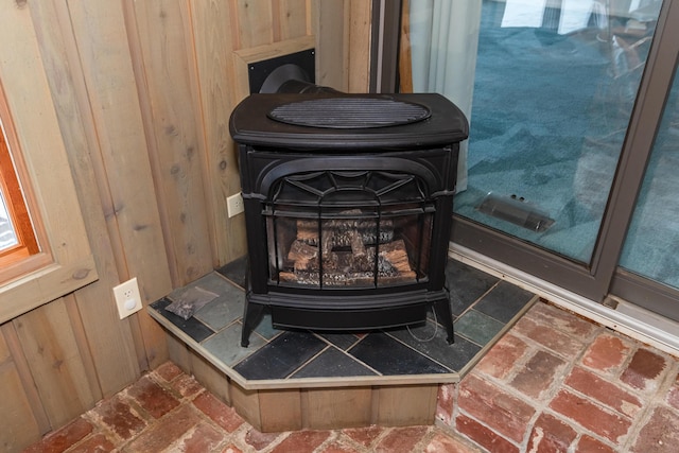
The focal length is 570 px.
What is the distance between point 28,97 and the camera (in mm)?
1468

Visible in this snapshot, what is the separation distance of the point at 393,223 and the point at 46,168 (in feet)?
3.25

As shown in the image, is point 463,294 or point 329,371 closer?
point 329,371

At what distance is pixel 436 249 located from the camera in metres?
1.72

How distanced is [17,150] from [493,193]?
1.68m

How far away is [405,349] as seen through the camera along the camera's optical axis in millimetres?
1833

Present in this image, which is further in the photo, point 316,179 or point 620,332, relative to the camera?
point 620,332

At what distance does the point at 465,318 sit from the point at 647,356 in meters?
0.63

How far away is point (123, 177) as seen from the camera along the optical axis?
1.77 meters

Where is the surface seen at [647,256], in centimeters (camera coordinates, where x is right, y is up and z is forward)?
(107, -10, 197)

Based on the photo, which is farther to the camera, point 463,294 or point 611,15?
point 463,294

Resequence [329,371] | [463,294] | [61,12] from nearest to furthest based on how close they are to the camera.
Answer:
[61,12] → [329,371] → [463,294]

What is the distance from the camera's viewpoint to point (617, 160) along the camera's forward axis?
188 cm

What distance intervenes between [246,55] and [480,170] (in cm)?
102

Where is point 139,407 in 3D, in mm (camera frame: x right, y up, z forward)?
(-689, -625, 1965)

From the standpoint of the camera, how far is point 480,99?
218cm

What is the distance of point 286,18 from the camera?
205 cm

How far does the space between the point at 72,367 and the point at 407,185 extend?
1228 millimetres

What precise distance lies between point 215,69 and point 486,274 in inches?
49.5

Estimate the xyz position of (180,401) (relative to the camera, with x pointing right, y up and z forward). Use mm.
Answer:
(-553, -611, 1989)

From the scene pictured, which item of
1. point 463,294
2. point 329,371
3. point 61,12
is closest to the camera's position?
point 61,12

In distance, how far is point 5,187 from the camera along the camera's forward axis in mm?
1574

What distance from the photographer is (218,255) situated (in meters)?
2.20
